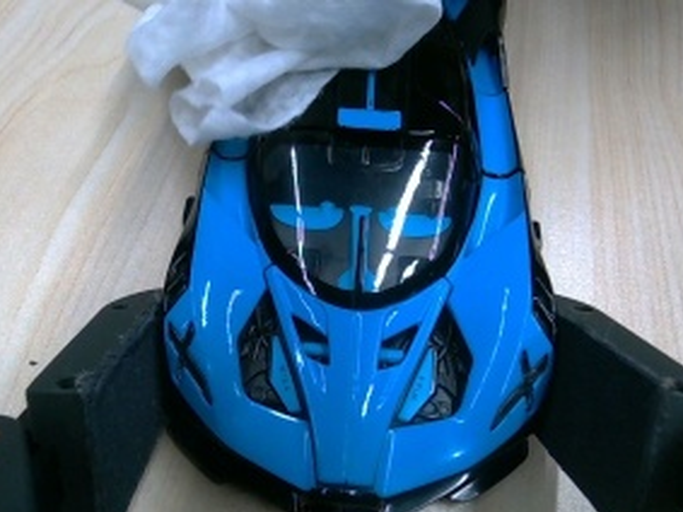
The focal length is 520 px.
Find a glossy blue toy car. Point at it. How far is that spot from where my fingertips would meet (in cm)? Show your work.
Where the fingertips would meet: at (344, 320), depth ≈ 11.2 cm
Glossy blue toy car: at (358, 293), depth ≈ 8.0 cm
Ahead = object depth - fingertip depth = 8.0 - 11.2 = -3.2 cm
Right of the fingertips ≈ -0.1 cm
Down from the fingertips ≈ -0.6 cm
Total distance = sqrt(ahead^2 + right^2 + down^2) = sqrt((-3.2)^2 + (-0.1)^2 + (-0.6)^2) = 3.3 cm
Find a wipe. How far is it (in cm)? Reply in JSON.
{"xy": [259, 51], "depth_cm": 7.9}
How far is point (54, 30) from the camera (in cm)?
16.1
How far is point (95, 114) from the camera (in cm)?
14.3
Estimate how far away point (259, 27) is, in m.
0.08
